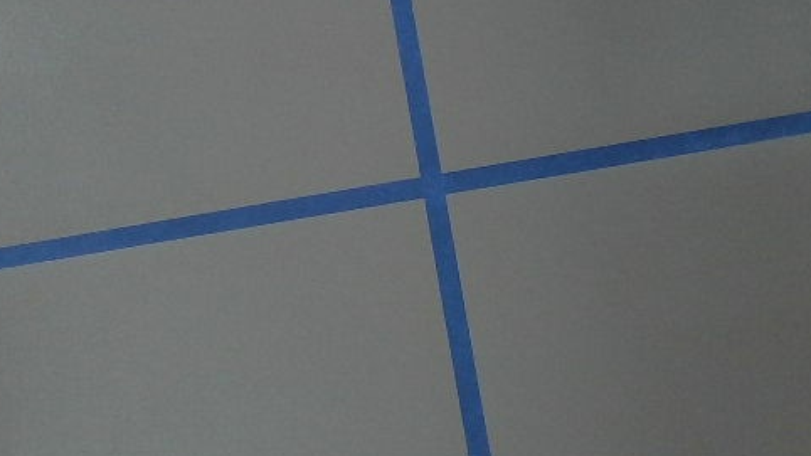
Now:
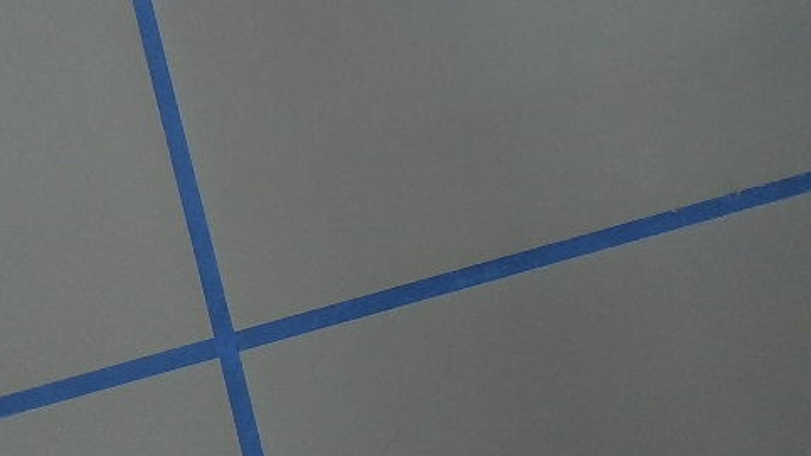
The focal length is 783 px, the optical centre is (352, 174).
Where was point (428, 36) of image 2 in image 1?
out of view
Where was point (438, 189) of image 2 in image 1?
[684, 39]
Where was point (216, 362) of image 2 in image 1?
[420, 202]
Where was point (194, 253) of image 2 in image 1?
[406, 84]
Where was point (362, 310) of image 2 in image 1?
[585, 163]
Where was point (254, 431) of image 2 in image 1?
[457, 278]
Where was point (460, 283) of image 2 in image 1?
[698, 145]
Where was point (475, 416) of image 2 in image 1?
[700, 289]
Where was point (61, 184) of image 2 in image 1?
out of view
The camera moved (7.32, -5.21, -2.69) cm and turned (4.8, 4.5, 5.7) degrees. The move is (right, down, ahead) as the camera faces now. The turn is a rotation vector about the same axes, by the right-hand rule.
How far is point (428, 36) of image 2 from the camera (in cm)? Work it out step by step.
Match in image 1: out of view, so can't triangulate
Estimated depth: about 41.0 cm
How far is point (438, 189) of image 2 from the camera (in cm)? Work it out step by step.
Match in image 1: (684, 39)
Lens distortion: small
Corrected for the turn = (684, 39) rotated by (-4.8, -4.5, -5.7) degrees = (599, 81)
Parallax in x = 599 - 438 = 161 px
Pixels from centre = 599 - 352 = 247 px
Depth = (focal length * move right - pixels from centre * move ahead) / parallax = (783 * 7.32 - 247 * (-2.69)) / 161 = (5731.56 - (-664.43)) / 161 = 6395.99 / 161 = 39.7 cm
